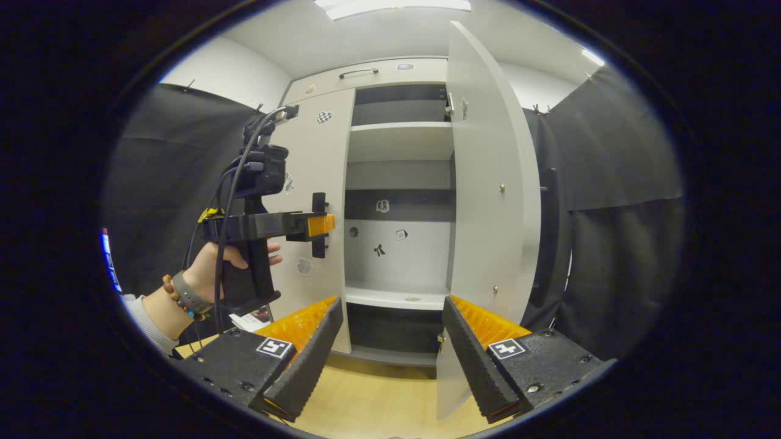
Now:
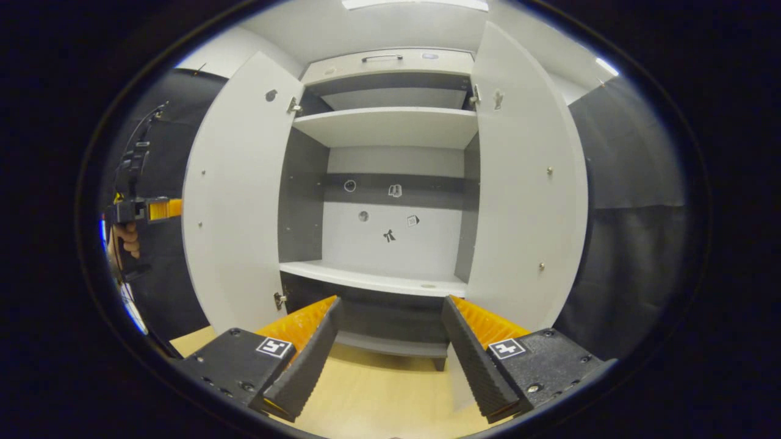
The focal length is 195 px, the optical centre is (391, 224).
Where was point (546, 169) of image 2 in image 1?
[499, 186]
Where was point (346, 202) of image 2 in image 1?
hidden
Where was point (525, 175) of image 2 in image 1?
[487, 191]
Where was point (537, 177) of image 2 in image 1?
[495, 193]
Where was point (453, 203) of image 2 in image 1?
[441, 215]
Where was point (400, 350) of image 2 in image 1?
[394, 361]
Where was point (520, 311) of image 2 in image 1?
hidden
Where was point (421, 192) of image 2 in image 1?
[407, 206]
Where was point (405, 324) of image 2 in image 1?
[399, 335]
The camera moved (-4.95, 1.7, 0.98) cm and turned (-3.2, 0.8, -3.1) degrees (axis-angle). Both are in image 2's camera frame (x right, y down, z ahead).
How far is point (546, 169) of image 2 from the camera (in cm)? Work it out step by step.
Same point in image 1: (499, 186)
Lens distortion: too large to triangulate
Depth by eye ≈ 13.2 cm
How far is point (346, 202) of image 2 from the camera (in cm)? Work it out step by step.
Same point in image 1: hidden, so can't triangulate
Depth by eye ≈ 68.4 cm
